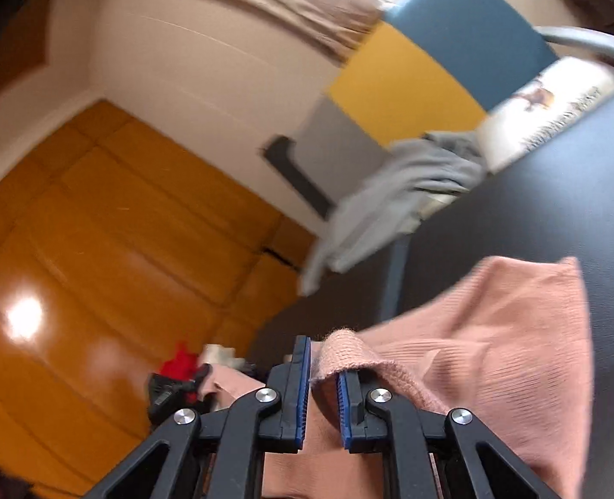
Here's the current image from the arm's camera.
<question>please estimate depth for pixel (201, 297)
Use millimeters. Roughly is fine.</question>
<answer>Approximately 1188 mm</answer>
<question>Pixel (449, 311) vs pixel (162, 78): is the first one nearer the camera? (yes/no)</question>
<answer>Yes</answer>
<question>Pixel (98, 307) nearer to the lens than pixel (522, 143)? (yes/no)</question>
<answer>No</answer>
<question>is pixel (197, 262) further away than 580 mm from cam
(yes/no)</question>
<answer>Yes</answer>
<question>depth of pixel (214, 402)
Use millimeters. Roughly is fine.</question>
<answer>Approximately 354 mm</answer>
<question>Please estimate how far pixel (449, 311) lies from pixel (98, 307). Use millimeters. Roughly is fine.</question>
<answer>Approximately 1318 mm</answer>
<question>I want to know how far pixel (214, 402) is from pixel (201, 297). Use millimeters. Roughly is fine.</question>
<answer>Approximately 907 mm</answer>
